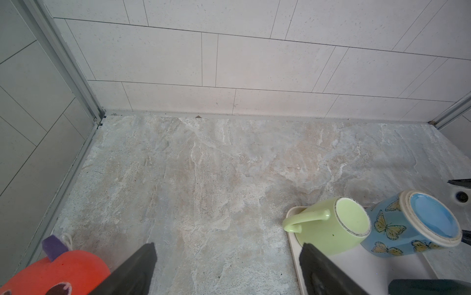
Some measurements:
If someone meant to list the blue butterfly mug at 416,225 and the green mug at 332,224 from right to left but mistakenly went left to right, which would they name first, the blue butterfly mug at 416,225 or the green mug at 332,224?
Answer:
The green mug.
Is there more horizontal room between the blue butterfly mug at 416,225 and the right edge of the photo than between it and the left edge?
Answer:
No.
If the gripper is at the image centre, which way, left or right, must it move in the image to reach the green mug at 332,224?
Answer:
Right.
